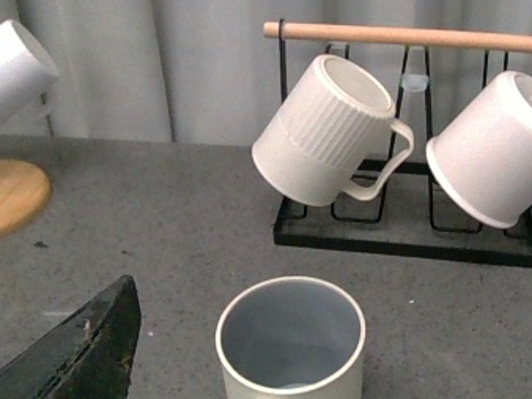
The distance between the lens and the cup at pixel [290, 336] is 401mm.
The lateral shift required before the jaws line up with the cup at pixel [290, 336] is 37mm left.
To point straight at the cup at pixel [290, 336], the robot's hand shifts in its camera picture down.
